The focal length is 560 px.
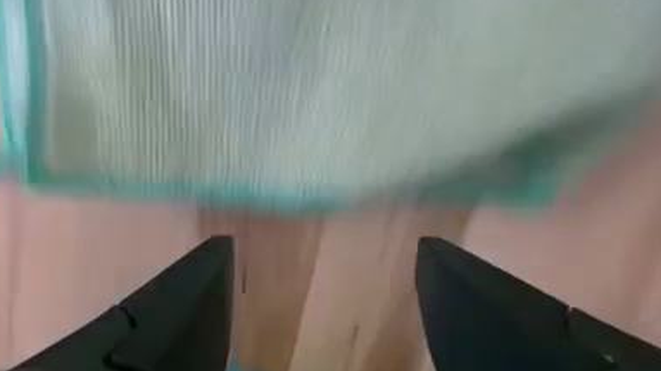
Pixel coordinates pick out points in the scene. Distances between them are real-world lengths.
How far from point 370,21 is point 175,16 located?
0.059 meters

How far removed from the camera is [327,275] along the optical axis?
190 millimetres

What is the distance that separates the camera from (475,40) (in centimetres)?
16.0

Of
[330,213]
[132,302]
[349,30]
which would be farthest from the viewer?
[330,213]

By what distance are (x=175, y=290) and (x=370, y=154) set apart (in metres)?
0.105

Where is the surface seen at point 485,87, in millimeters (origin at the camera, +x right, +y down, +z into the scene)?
(44, -28, 164)

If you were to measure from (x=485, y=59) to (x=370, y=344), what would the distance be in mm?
102

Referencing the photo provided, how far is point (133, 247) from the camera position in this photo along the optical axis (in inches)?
7.64

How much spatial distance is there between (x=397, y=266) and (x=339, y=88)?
2.43 inches

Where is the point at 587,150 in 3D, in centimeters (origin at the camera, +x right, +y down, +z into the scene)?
(7.4, -1.0, 16.8)

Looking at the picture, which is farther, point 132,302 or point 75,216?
point 75,216

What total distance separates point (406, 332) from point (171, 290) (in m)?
0.131

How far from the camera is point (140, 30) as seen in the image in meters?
0.168

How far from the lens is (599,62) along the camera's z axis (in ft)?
0.523

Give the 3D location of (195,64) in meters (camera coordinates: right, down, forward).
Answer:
(-0.042, -0.038, 0.170)

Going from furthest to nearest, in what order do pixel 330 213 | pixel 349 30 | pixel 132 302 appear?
pixel 330 213, pixel 349 30, pixel 132 302

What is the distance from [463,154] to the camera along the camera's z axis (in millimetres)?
172

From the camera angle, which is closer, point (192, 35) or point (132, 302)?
point (132, 302)

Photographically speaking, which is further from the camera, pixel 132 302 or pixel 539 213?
pixel 539 213

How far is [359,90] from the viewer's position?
0.168 meters

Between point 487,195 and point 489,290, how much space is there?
0.316ft

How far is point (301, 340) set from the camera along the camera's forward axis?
7.89 inches

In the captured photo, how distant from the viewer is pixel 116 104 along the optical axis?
177 mm
